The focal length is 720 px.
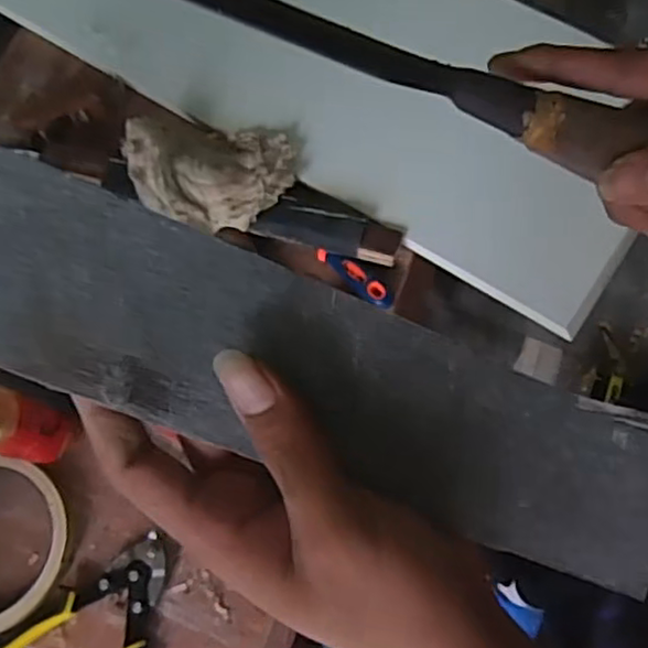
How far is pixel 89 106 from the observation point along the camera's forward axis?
0.906m

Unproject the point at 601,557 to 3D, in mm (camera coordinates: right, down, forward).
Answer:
(110, 93, 275)

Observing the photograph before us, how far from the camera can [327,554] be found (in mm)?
227

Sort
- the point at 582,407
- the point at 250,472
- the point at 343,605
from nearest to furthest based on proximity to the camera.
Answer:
1. the point at 343,605
2. the point at 250,472
3. the point at 582,407

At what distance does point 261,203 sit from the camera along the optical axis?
0.795m

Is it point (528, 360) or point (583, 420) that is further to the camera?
point (528, 360)

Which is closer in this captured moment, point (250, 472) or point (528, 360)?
point (250, 472)

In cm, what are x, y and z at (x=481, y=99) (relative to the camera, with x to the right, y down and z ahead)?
(6.1, -8.6, 27.7)

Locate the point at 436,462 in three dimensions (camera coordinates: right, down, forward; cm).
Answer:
(4.3, 5.3, 26.9)

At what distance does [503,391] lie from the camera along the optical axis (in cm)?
27.5

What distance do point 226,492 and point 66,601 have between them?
1.814ft

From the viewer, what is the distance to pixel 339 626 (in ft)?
0.763

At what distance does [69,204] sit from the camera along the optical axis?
24.9cm

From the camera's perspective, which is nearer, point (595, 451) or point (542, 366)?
point (595, 451)

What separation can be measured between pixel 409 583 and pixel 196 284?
0.405 ft

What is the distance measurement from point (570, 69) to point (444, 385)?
5.32 inches

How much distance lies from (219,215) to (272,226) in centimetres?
5.8

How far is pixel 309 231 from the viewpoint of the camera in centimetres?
79.5

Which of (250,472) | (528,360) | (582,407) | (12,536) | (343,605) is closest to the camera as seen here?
(343,605)

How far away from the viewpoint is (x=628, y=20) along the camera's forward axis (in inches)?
70.24

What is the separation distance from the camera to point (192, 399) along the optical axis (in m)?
0.250

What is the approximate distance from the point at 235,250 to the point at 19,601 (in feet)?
1.993

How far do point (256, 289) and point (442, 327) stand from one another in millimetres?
1270
